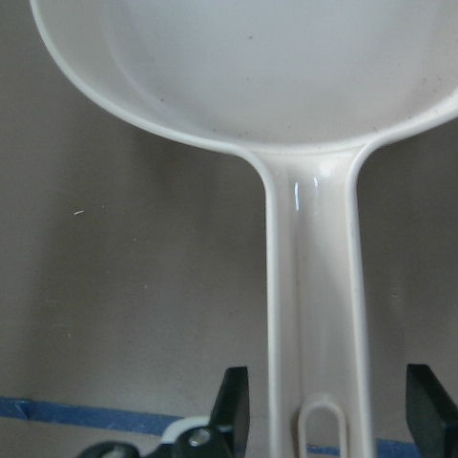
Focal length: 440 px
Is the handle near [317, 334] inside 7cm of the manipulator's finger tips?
Yes.
